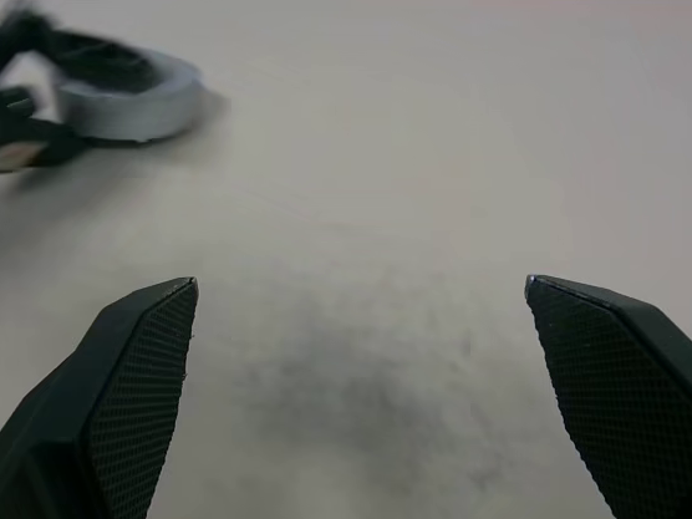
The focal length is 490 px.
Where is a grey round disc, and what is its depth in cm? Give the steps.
Location: (159, 112)
Edges: (59, 111), (202, 84)
Size in the image = sqrt((202 - 59)^2 + (111 - 84)^2) = 146 px
Actual size ≈ 8.2 cm
Depth = focal length * actual size / size in the image = 490 * 8.2 / 146 = 27.5 cm
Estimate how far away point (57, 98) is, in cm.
27.4
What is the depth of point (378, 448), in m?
0.153
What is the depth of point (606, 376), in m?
0.077
